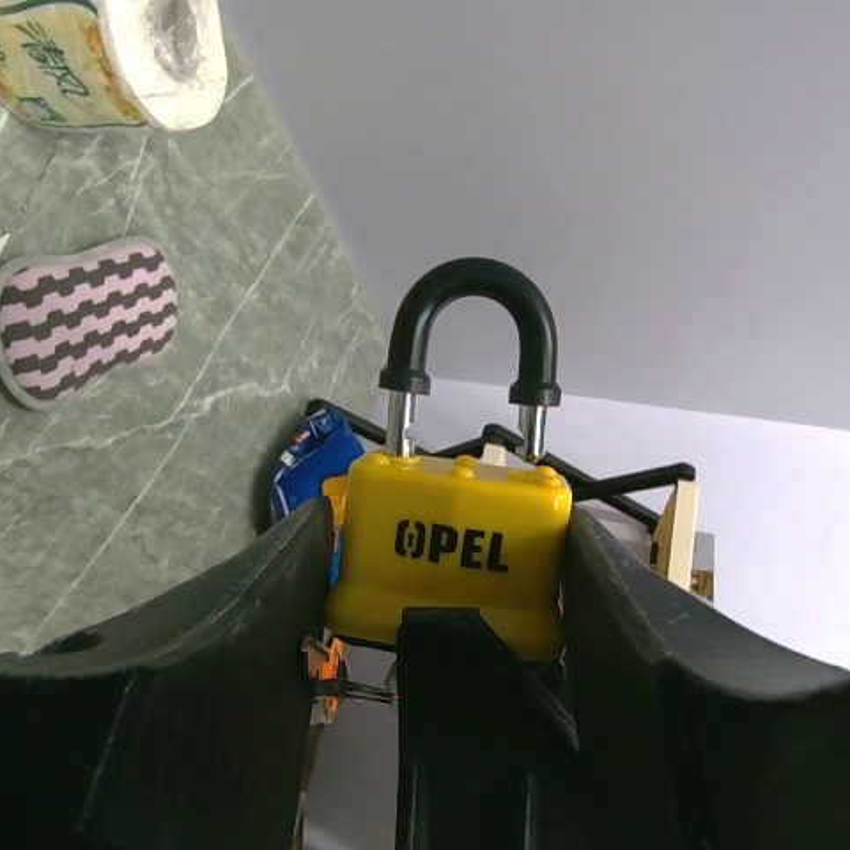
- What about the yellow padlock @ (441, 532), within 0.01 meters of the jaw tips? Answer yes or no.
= No
